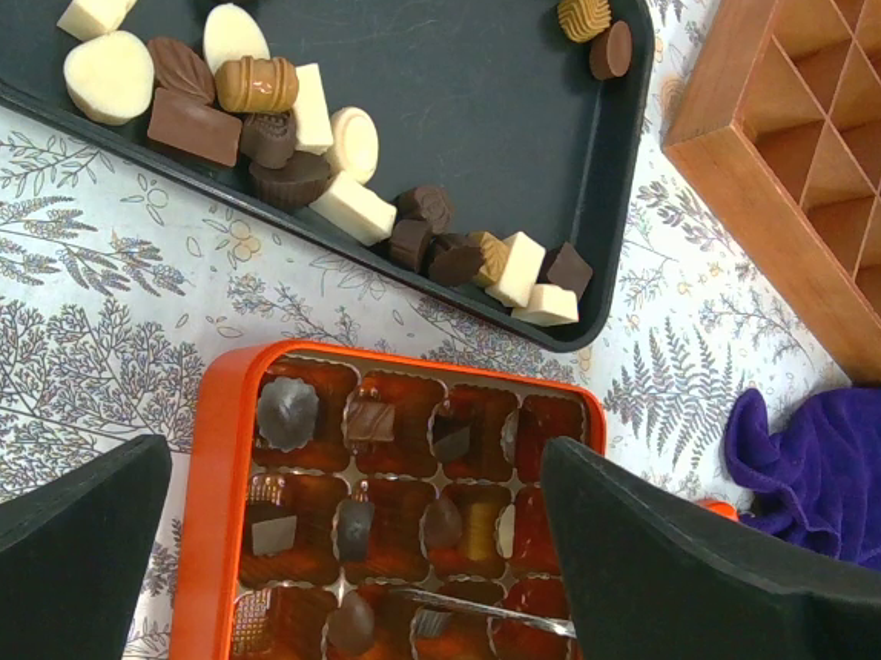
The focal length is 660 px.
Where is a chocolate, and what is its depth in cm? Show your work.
Location: (192, 128)
Opposite edges: (152, 112), (237, 142)
Size in the image = sqrt((237 - 152)^2 + (142 - 112)^2) = 90 px
Actual size ≈ 3.4 cm
Depth = focal length * actual size / size in the image = 660 * 3.4 / 90 = 24.9 cm
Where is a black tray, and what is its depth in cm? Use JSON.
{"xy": [504, 128], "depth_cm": 37.0}
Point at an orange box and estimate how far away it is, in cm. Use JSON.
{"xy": [229, 389], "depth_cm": 24.3}
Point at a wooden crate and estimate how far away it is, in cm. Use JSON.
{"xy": [785, 129], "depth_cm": 48.2}
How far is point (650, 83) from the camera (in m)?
0.399
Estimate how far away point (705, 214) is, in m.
0.466
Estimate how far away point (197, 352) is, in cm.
27.6
